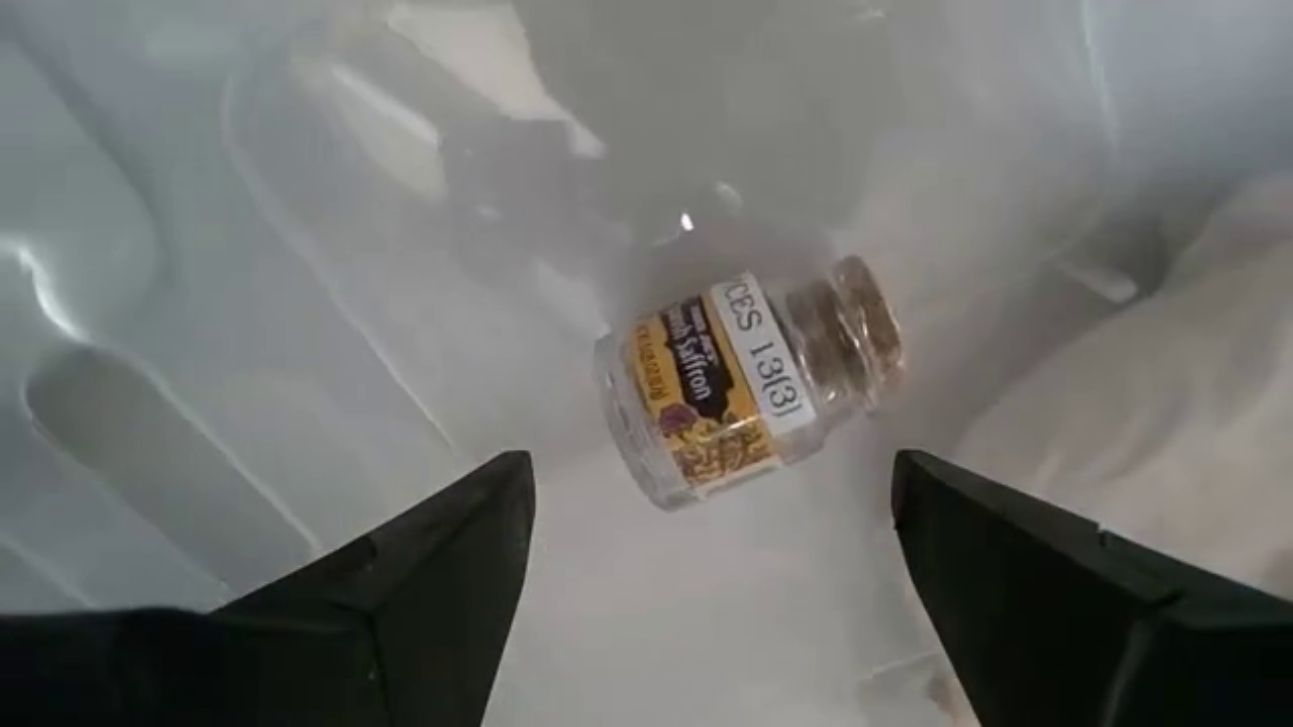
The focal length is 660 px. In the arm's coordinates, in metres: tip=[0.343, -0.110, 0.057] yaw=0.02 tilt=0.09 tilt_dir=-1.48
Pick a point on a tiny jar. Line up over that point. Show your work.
Tiny jar: at (738, 372)
Where the gripper would land: (716, 432)
Gap right in the picture ≈ 0.004 m
Gap up in the picture ≈ 0.011 m
Picture right, in the arm's axes = (cos(yaw), sin(yaw)) = (cos(0.02), sin(0.02)) = (1.000, 0.020)
Picture up, in the arm's axes = (-sin(yaw), cos(yaw)) = (-0.020, 1.000)
Move = gap right × picture right + gap up × picture up = 0.004 × (1.000, 0.020) + 0.011 × (-0.020, 1.000) = (0.004, 0.011) m
Goal = tip + move = (0.343, -0.110) + (0.004, 0.011) = (0.347, -0.099) m
Length of the move = √(0.004² + 0.011²) = 0.012 m
Already lined up (within 0.02 m)? 0.012 < 0.02, so yes
